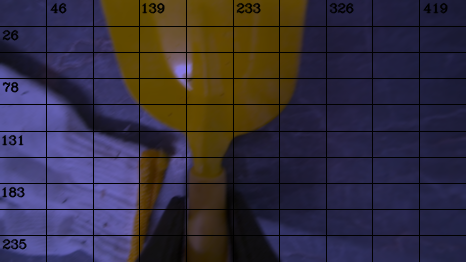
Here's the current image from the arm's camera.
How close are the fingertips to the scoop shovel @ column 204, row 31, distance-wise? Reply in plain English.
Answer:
0.081 m away.
